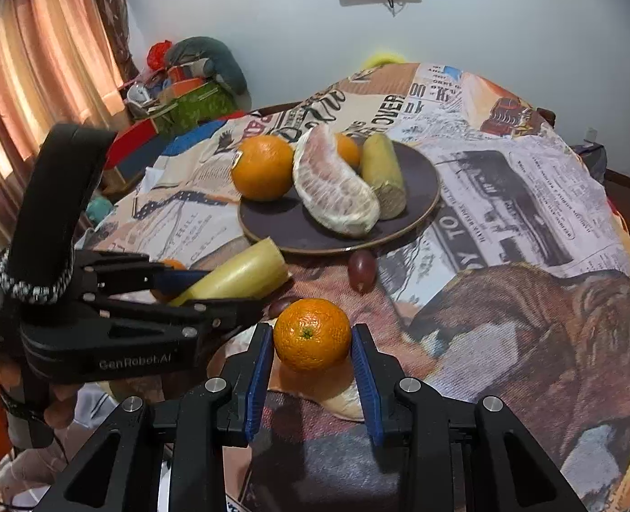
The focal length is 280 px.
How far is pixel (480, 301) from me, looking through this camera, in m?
0.152 m.
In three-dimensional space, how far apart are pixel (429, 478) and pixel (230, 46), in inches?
76.2 in.
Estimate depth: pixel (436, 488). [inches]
1.5 in.
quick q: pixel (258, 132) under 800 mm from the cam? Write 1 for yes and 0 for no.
1
